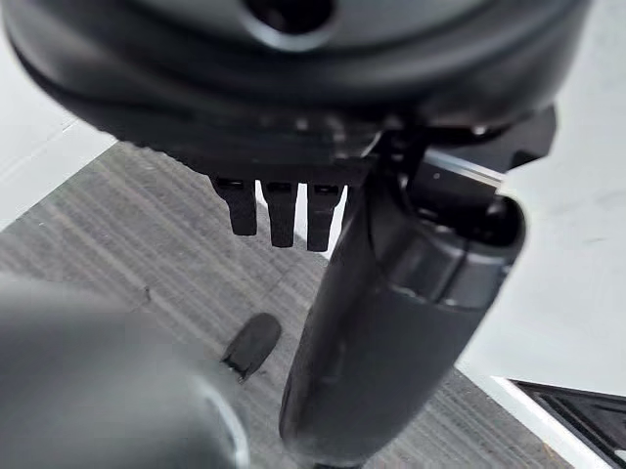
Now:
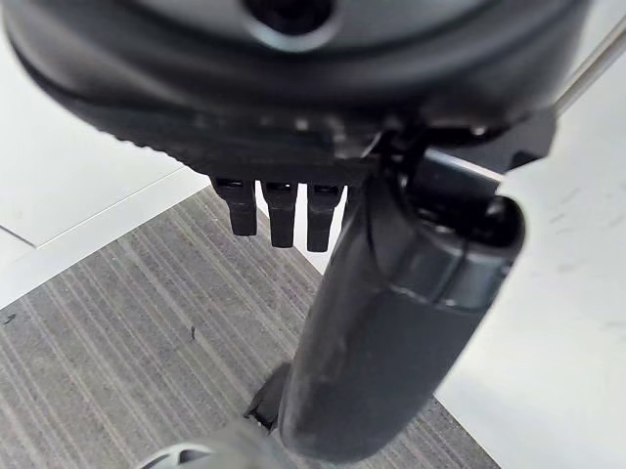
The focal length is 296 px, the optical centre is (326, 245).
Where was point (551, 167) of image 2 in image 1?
hidden
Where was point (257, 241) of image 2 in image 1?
[204, 189]
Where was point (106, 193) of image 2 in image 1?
[9, 148]
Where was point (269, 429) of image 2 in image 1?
[243, 376]
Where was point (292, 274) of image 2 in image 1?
hidden
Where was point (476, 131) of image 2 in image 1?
on the gripper
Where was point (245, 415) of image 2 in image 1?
[218, 364]
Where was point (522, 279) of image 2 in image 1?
hidden
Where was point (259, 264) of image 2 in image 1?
[210, 213]
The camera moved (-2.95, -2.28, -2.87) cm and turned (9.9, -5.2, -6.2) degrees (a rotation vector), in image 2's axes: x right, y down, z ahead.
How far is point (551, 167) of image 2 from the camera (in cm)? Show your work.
Same point in image 1: hidden, so can't triangulate
Depth by eye ≈ 16.1 cm
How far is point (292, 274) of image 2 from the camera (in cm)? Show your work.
Same point in image 1: hidden, so can't triangulate
Depth by eye ≈ 66.2 cm
